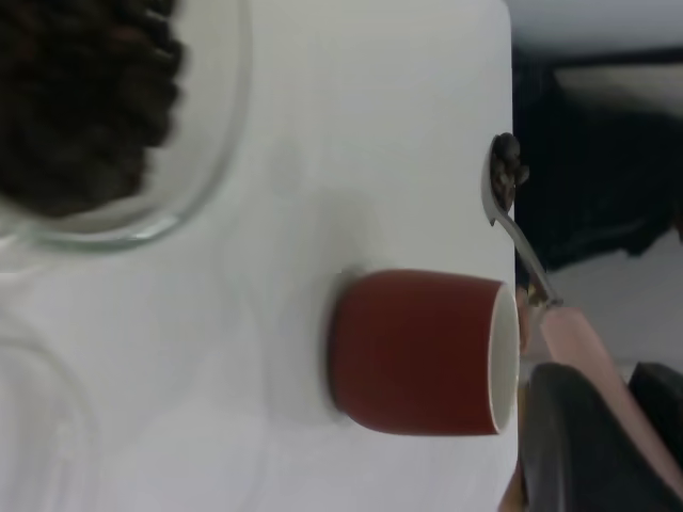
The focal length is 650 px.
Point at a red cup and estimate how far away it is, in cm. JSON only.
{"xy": [425, 341], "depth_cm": 32.4}
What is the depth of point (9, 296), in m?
0.18
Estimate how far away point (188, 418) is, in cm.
24.9
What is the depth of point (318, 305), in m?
0.34
